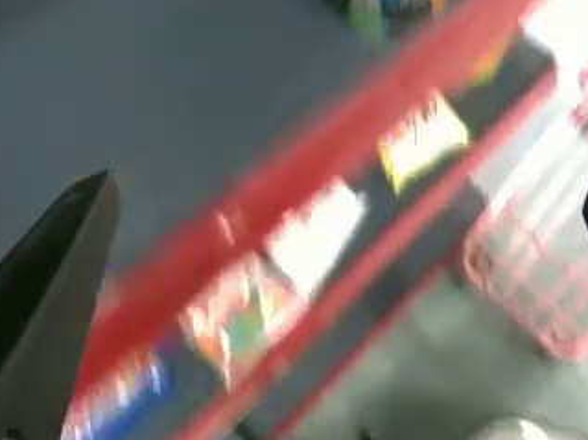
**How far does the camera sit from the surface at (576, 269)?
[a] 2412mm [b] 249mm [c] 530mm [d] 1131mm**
d

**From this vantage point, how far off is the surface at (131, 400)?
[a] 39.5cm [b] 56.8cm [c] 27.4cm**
b

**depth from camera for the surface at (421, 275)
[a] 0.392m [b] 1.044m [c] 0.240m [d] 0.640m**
b

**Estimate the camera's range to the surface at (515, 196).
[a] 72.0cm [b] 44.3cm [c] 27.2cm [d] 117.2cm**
d

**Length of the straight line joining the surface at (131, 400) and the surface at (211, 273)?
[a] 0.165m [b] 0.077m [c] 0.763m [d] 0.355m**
d

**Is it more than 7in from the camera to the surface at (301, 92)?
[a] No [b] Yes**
b

